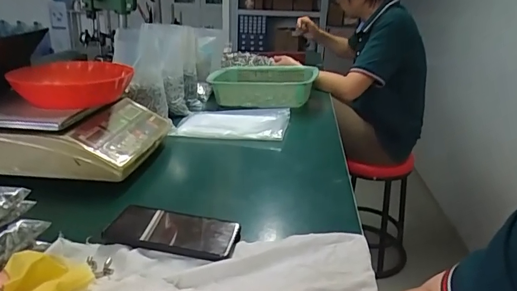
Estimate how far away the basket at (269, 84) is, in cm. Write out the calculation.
Opposite edges: (206, 79), (316, 79)
Physical size ≈ 31.8 cm
Apparent size = 316 - 206 = 110 px
Focal length ≈ 410 px
Depth = focal length · physical size / apparent size = 410 · 31.8 / 110 = 118.5 cm
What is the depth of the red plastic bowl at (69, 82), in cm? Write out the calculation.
Opposite edges: (4, 78), (131, 78)
Physical size ≈ 23.4 cm
Apparent size = 131 - 4 = 127 px
Depth = focal length · physical size / apparent size = 410 · 23.4 / 127 = 75.5 cm
